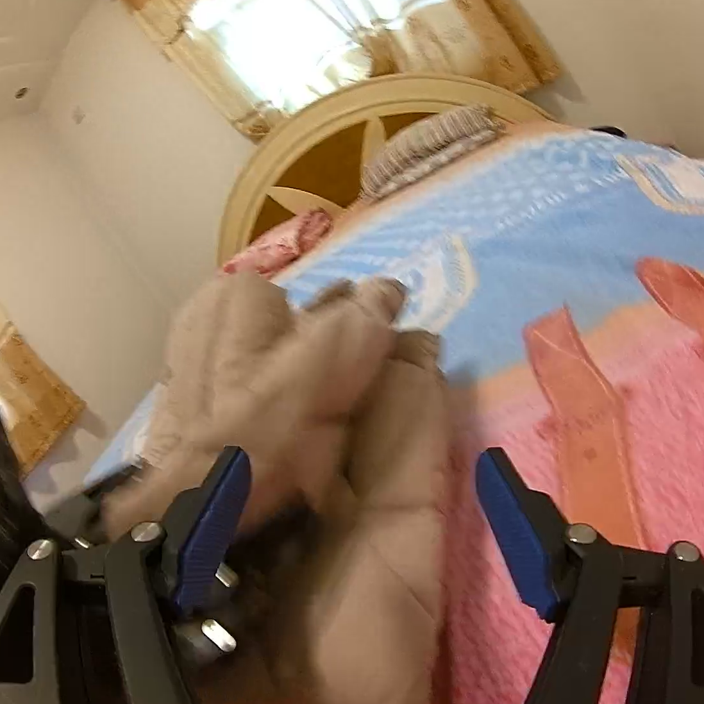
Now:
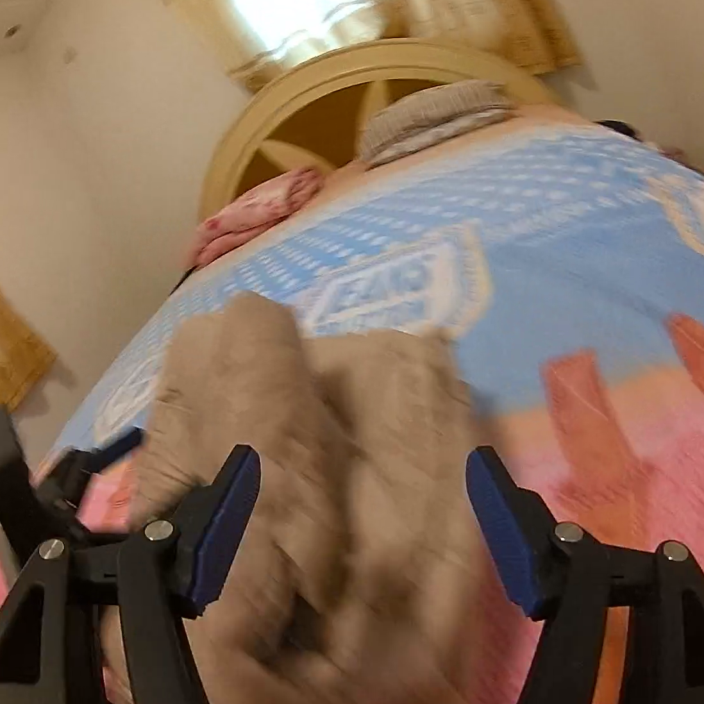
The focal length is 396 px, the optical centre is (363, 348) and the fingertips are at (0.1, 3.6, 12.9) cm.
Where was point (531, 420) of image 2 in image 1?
[513, 376]
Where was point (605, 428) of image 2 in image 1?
[582, 367]
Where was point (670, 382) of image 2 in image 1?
[642, 316]
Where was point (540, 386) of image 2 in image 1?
[521, 346]
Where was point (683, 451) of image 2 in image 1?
[660, 370]
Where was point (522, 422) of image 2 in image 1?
[505, 378]
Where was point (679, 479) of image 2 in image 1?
[659, 395]
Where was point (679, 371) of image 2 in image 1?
[651, 305]
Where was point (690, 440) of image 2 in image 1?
[667, 359]
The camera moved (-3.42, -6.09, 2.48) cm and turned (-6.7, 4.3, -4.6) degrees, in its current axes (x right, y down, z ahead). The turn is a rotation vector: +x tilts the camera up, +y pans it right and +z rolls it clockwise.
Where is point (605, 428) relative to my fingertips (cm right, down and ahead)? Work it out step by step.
In image 1: (582, 367)
Lens distortion: too large to triangulate
Estimated depth ≈ 23.6 cm
Right of the camera ≈ 17.0 cm
Down from the camera ≈ 5.6 cm
Offset = (right, down, depth) − fingertips = (17.0, 5.6, 23.6) − (0.1, 3.6, 12.9) = (16.9, 2.0, 10.7) cm
Between the fingers? no
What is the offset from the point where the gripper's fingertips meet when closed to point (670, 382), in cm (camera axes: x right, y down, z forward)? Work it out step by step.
In image 1: (642, 316)
Lens distortion: too large to triangulate
Estimated depth ≈ 22.5 cm
Right of the camera ≈ 22.6 cm
Down from the camera ≈ 2.5 cm
Offset = (right, down, depth) − fingertips = (22.6, 2.5, 22.5) − (0.1, 3.6, 12.9) = (22.5, -1.1, 9.6) cm
Between the fingers? no
